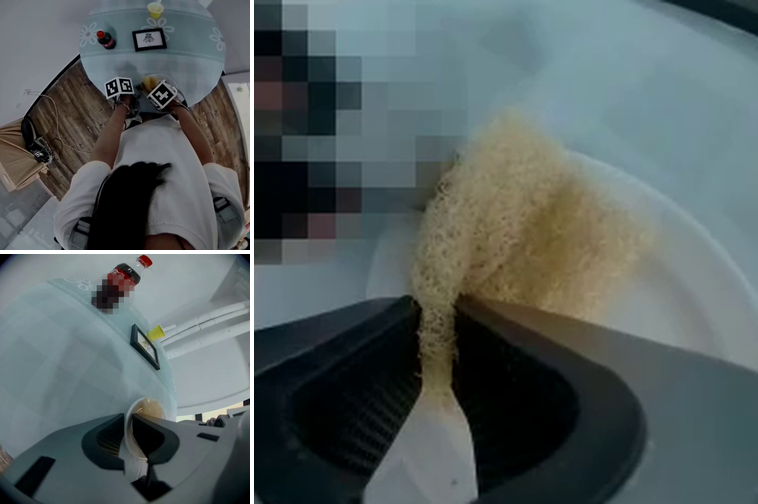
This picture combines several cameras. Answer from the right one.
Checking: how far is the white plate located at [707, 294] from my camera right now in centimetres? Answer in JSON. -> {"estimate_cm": 11.1}
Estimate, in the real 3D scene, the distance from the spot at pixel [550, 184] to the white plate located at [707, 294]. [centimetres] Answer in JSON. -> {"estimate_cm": 6.7}
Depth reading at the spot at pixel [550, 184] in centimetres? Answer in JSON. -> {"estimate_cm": 12.3}
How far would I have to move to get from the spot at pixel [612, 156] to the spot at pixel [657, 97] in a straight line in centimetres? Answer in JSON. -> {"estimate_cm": 4.0}
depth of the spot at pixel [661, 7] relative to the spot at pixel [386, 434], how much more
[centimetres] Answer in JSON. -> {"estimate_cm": 5.4}
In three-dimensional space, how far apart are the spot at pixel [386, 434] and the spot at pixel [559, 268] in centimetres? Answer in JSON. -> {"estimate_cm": 8.2}
